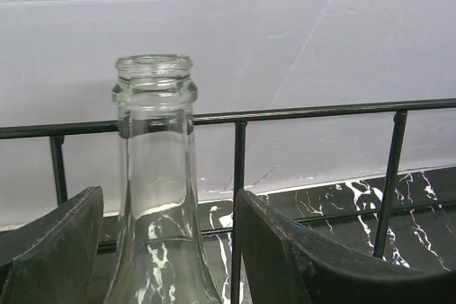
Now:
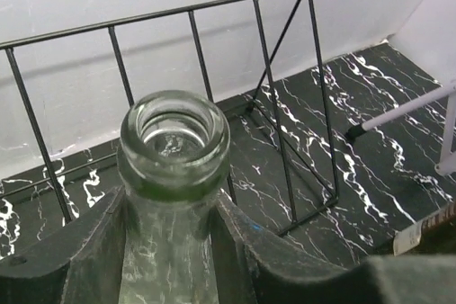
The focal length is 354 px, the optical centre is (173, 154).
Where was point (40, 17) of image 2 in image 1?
[311, 52]
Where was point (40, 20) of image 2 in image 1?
[308, 56]
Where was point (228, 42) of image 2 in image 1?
out of view
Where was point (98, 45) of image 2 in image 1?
[353, 92]
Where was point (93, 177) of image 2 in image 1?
hidden
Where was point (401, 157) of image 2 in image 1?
out of view
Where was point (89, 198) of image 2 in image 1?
hidden
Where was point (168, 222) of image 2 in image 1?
moved
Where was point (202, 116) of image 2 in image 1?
moved
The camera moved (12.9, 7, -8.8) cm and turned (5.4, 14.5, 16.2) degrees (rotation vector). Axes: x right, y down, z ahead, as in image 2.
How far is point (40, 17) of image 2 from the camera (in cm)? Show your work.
Same point in image 1: (311, 52)
Lens distortion: small
Without the rotation = (311, 52) rotated by (-5.4, -14.5, -16.2) degrees = (188, 72)
Disparity in x = 188 - 40 = 148 px
Pixels from centre = 188 - 173 = 15 px
Depth = (focal length * move right - pixels from centre * move ahead) / disparity = (354 * 12.9 - 15 * (-8.8)) / 148 = (4566.6 - (-132)) / 148 = 4698.6 / 148 = 31.7 cm
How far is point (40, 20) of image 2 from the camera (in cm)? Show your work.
Same point in image 1: (308, 56)
Lens distortion: small
Without the rotation = (308, 56) rotated by (-5.4, -14.5, -16.2) degrees = (187, 76)
Disparity in x = 187 - 40 = 147 px
Pixels from centre = 187 - 173 = 14 px
Depth = (focal length * move right - pixels from centre * move ahead) / disparity = (354 * 12.9 - 14 * (-8.8)) / 147 = (4566.6 - (-123.2)) / 147 = 4689.8 / 147 = 31.9 cm
